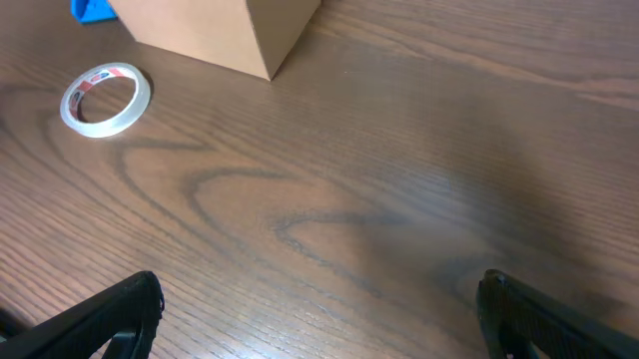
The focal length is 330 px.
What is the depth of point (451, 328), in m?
0.233
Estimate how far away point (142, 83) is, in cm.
34.7
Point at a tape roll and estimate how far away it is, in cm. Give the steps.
Position in the image: (112, 126)
Edge pixels: (71, 127), (140, 73)
Apparent span = sqrt((140 - 71)^2 + (127 - 73)^2) = 88 px
Physical span ≈ 9.0 cm
Depth = focal length * physical span / apparent span = 330 * 9.0 / 88 = 33.8 cm
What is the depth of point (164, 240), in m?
0.281
